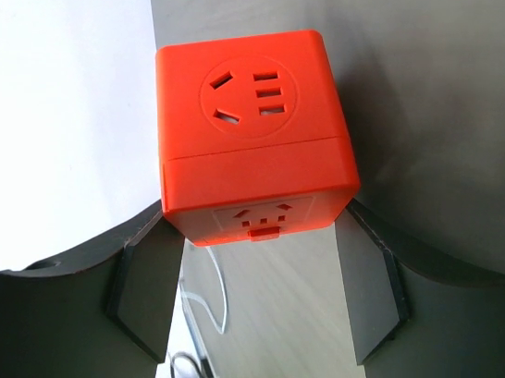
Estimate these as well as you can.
Prompt: I'm wondering whether the orange-red cube socket is less wide than 11 cm. (yes/no)
Response: yes

